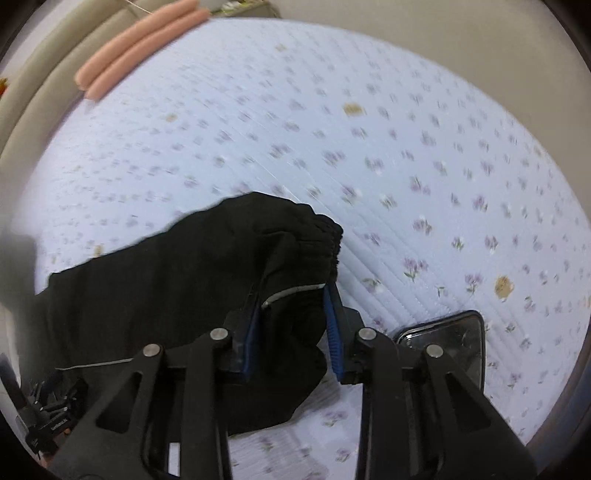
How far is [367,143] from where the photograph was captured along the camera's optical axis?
0.21 metres

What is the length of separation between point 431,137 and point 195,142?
0.28 metres

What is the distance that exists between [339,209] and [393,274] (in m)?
0.07

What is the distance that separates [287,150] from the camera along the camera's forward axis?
0.22 metres

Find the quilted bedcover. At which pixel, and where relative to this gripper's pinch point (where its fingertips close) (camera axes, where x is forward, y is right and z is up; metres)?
(406, 147), offset (0.070, 0.117, 0.129)

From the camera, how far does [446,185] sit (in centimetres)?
17.9

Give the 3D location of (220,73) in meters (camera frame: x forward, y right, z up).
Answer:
(0.317, -0.131, 0.298)

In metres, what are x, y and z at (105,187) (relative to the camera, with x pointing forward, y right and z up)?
(0.277, -0.314, 0.083)

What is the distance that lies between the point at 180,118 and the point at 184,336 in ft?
1.01

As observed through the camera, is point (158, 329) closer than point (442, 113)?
Yes

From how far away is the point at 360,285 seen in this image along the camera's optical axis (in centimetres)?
16.5

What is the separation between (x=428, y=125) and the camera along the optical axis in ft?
0.67

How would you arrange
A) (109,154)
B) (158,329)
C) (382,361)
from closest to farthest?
(382,361) → (158,329) → (109,154)

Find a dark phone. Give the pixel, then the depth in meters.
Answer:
(447, 343), 0.118 meters

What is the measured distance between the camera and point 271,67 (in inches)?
11.49

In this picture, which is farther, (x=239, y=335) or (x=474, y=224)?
(x=474, y=224)

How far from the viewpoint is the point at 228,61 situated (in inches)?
13.17

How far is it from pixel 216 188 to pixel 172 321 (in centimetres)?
13.6

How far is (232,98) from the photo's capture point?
10.83 inches
